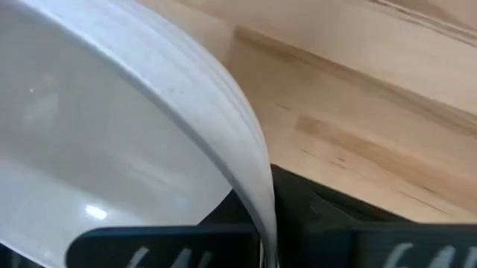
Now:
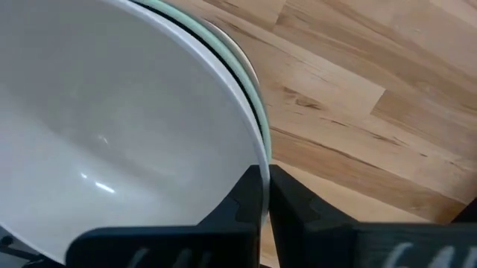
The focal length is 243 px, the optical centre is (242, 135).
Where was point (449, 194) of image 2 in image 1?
out of view
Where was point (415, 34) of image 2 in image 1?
out of view
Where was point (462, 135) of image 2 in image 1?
out of view
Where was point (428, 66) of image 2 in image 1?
out of view
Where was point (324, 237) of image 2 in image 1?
on the gripper
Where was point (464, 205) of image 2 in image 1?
out of view
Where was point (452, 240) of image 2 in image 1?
on the gripper
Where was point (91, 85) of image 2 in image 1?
out of view
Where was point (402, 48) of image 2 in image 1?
out of view
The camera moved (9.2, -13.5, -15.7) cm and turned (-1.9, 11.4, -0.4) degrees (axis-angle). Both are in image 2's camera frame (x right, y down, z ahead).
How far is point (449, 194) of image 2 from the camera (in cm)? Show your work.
In image 1: out of view, so can't triangulate
Estimated depth ≈ 33.1 cm
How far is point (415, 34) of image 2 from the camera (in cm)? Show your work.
In image 1: out of view, so can't triangulate
Estimated depth ≈ 24.9 cm
